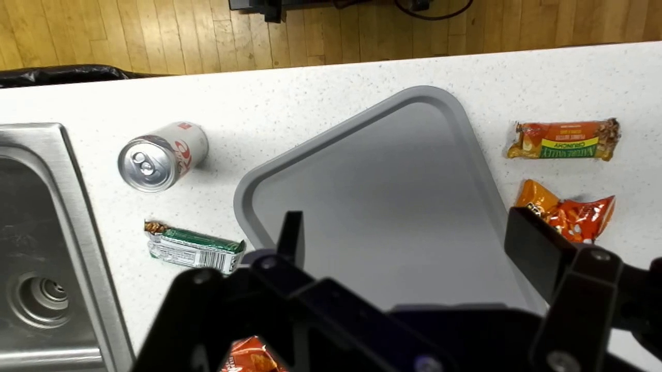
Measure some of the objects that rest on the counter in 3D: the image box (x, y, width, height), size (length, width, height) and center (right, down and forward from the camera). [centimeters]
1. silver soda can: [118, 122, 90, 70], [6.2, 5.3, 10.6], [-17.2, -3.8, 41.2] cm

